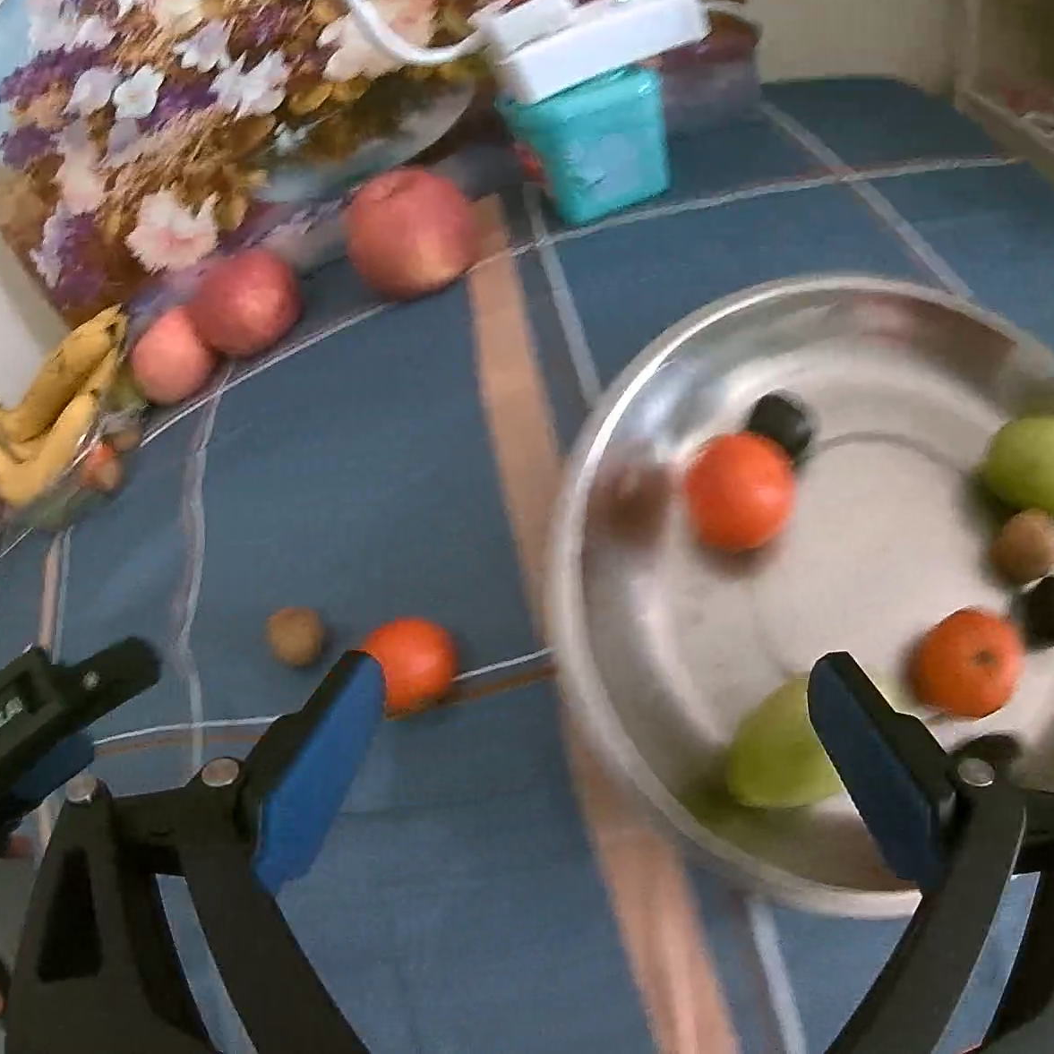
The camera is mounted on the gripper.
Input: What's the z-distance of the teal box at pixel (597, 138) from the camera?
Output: About 24.9 cm
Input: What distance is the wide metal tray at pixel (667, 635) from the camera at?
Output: About 18.9 cm
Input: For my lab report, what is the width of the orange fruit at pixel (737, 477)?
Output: About 3.7 cm
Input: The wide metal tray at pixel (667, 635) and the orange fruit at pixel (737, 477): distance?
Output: About 6.0 cm
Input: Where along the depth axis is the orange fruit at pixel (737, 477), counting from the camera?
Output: About 17.4 cm
